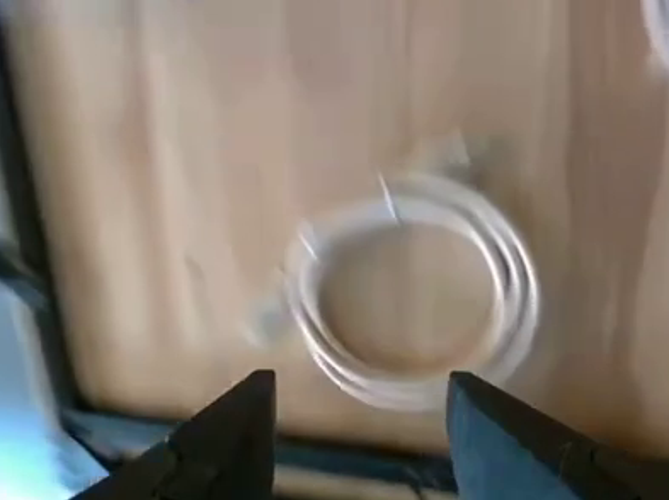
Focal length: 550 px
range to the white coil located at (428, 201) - 0.298 m
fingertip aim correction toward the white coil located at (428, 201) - 0.049 m right, then 0.009 m up
